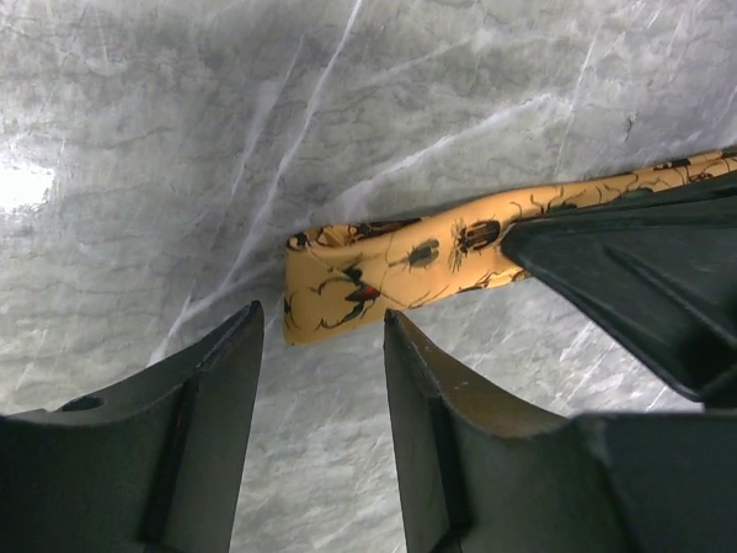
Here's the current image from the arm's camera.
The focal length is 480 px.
(1) Can you confirm the jaws are lined up with the marble to within 3 cm? Reply YES or NO.
Solution: NO
(2) What is the forward (approach-axis) distance from the jaw tips to the marble?
Solution: 3 cm
(3) What's the camera depth reading for the long mustard-gold fabric necktie?
Solution: 15 cm
